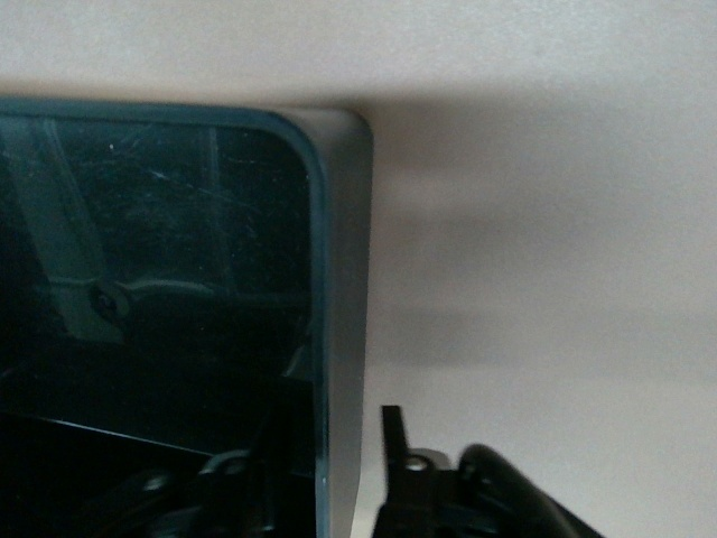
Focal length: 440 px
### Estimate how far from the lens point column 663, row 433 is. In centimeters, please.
21.7 cm

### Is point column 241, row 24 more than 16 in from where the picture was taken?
No

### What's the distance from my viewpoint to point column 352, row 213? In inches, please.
5.6 in

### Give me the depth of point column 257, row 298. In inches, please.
8.7 in

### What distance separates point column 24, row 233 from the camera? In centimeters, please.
23.2 cm

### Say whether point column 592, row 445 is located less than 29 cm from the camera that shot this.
Yes

